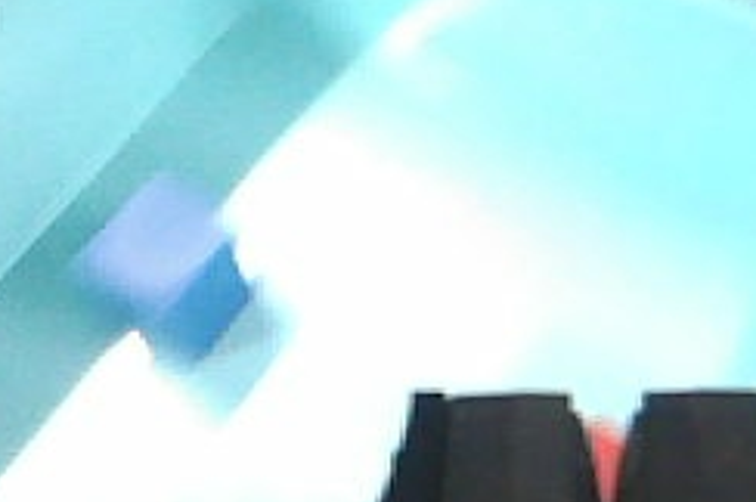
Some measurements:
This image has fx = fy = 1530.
Q: The teal tub at <509, 153> is the target. Which way does the blue cube at <156, 261> have to move in the image to reach it, right or left?
A: right
Q: Assess: is the blue cube at <156, 261> too wide for a finger spread of 6.8 cm? True or false?
A: False.
Q: Which direction in the image, down or up, should the blue cube at <156, 261> be moved toward the teal tub at <509, 153>?
A: up
